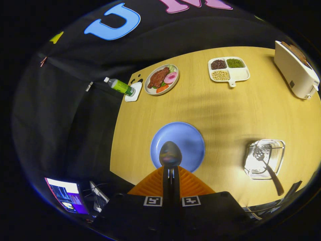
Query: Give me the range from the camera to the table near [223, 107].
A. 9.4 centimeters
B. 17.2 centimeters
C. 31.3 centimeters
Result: C
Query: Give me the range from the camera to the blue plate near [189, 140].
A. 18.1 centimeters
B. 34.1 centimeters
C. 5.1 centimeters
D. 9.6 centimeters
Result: B
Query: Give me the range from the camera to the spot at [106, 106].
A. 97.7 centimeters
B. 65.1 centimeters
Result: A
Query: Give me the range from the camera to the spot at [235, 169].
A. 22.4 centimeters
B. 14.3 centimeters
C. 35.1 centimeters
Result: A
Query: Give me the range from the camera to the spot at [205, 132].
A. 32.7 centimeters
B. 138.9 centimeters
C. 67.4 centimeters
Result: A
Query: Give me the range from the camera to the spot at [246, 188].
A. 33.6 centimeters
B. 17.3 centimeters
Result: B
